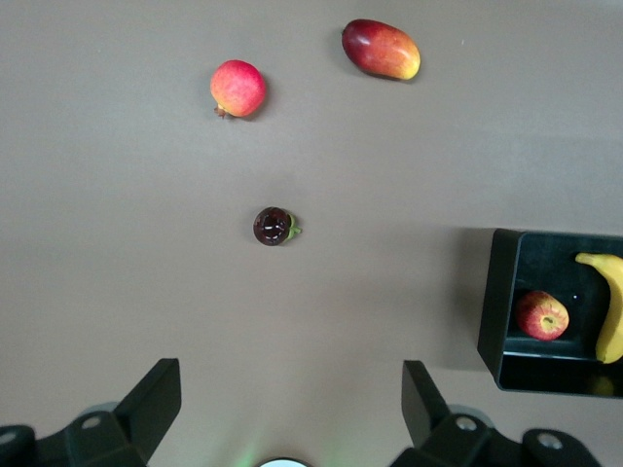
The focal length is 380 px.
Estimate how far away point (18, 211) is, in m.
0.643
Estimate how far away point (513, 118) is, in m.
0.589
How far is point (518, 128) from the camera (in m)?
0.592
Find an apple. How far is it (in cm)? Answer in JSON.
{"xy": [542, 315], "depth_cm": 57.3}
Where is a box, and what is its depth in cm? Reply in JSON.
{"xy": [495, 303], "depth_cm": 58.0}
